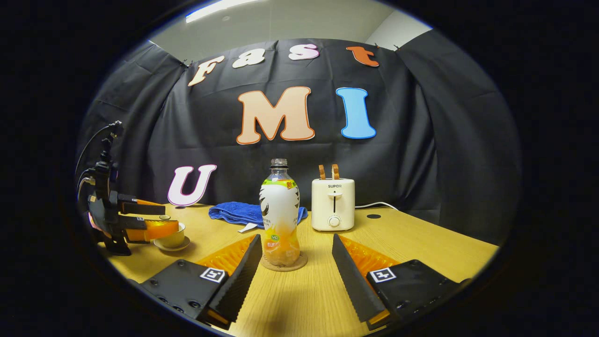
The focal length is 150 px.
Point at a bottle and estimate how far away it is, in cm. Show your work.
Pixel: (279, 191)
Edge pixels: (261, 212), (297, 212)
Apparent size = 297 − 261 = 36 px
Physical size ≈ 5.7 cm
Depth = focal length × physical size ÷ apparent size = 150 × 5.7 ÷ 36 = 23.8 cm
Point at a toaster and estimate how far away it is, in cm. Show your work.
Pixel: (333, 191)
Edge pixels: (311, 204), (354, 204)
Apparent size = 354 − 311 = 43 px
Physical size ≈ 12.6 cm
Depth = focal length × physical size ÷ apparent size = 150 × 12.6 ÷ 43 = 44.0 cm
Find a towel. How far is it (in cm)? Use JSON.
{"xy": [236, 212], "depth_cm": 50.6}
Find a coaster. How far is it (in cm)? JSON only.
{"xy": [300, 262], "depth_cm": 25.0}
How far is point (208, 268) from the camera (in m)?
0.065
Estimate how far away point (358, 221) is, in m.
0.497
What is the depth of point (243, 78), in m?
0.657
